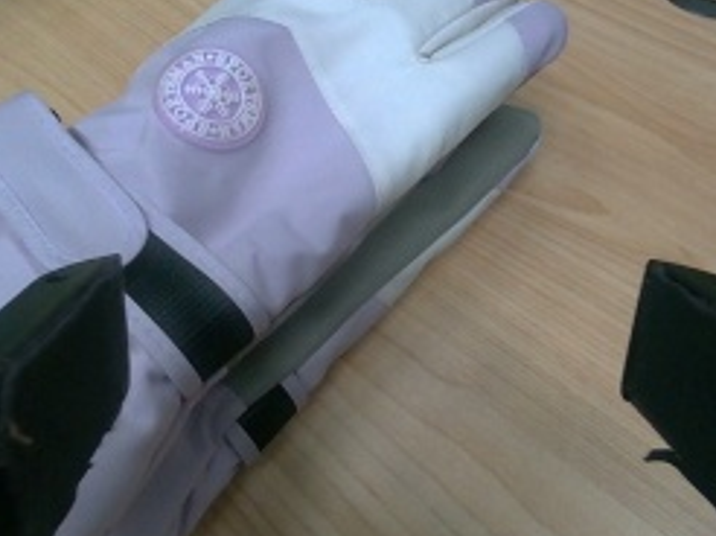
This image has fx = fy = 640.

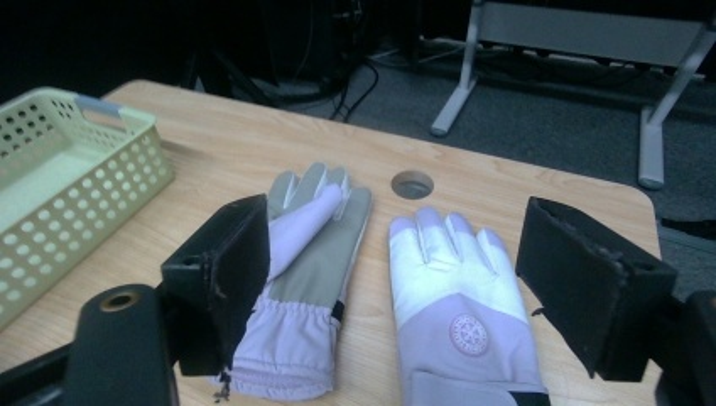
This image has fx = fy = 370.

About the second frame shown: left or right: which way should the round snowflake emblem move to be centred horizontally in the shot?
left
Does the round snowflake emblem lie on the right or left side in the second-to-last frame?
left
